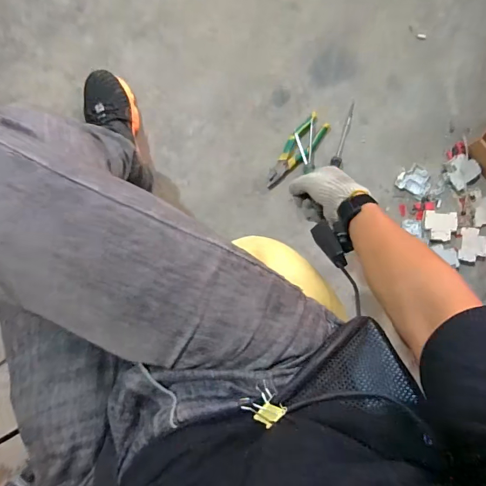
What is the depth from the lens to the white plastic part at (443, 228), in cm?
90.9
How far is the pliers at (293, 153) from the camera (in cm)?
88.2
